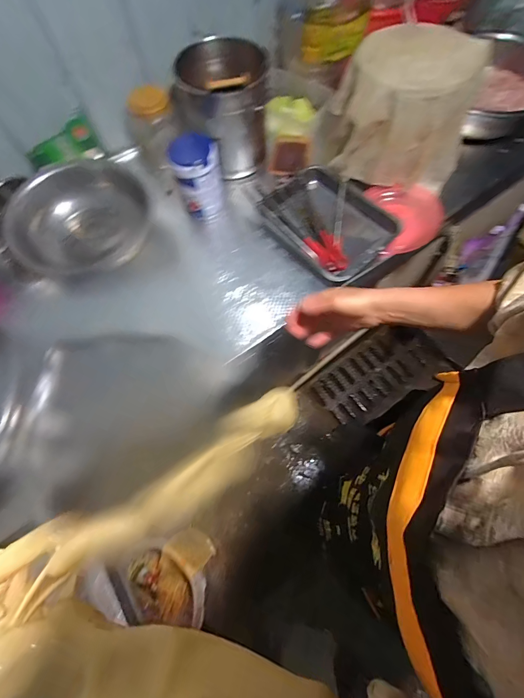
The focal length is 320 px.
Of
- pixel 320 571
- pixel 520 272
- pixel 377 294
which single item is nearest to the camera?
pixel 520 272

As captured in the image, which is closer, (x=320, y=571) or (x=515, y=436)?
(x=515, y=436)

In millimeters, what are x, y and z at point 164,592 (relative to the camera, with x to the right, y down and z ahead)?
(-289, 712, 995)

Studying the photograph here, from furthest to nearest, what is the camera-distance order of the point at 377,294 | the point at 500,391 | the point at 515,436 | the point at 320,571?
the point at 320,571 → the point at 377,294 → the point at 500,391 → the point at 515,436

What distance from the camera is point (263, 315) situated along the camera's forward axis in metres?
0.805

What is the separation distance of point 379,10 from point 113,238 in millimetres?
1011

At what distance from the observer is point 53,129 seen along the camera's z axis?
860 millimetres

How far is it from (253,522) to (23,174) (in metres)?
1.372

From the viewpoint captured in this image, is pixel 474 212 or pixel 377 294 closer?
pixel 377 294

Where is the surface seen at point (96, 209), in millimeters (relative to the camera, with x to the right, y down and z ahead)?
(-475, -407, 887)

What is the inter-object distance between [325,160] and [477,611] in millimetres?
1017

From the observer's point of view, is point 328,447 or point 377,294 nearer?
point 377,294

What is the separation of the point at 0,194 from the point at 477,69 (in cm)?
126.6

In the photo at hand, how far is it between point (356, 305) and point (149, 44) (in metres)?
0.961

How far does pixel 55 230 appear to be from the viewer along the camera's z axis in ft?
2.819

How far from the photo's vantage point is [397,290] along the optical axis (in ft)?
1.448

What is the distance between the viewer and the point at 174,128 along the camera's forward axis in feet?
2.852

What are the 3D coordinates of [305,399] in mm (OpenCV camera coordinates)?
(190, 209, 1408)

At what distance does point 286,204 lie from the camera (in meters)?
0.878

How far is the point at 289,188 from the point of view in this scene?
878 millimetres

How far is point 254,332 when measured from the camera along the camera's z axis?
794 mm

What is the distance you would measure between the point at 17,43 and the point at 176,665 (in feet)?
3.813

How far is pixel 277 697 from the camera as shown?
0.863ft
